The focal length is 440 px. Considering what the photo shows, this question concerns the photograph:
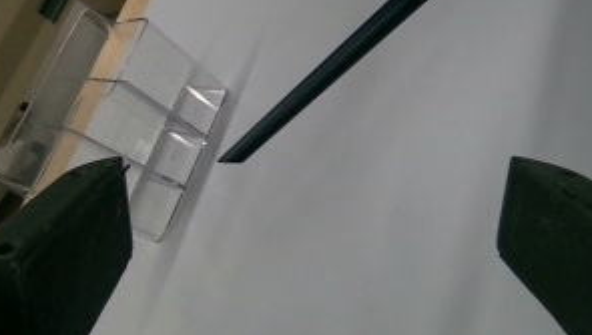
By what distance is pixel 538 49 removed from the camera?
0.725 feet

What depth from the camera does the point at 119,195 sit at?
0.088m

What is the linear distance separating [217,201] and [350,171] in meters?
0.096

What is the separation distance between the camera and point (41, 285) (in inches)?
2.46

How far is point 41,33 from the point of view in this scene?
4.267 feet

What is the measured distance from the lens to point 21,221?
0.066 metres

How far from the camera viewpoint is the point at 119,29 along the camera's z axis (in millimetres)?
288

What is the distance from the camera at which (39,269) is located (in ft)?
0.203

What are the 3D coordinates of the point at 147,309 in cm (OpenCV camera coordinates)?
(-9.9, 9.4, 28.5)

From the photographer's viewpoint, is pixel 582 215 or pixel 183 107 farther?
pixel 183 107

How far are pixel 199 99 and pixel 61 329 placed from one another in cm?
25.3

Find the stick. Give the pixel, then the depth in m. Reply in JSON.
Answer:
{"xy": [316, 77], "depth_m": 0.120}

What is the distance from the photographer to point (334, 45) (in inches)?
11.55

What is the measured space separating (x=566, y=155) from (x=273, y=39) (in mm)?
210

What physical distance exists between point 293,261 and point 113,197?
168 mm

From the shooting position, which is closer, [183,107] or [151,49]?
[151,49]

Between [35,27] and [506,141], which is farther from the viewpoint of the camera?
[35,27]

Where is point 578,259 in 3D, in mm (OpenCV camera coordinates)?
(49, 16, 78)
